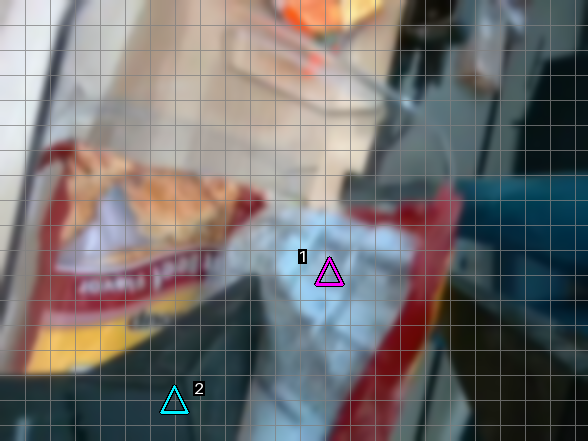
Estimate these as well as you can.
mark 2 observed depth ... 0.056 m
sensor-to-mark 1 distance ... 0.099 m
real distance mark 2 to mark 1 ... 0.052 m
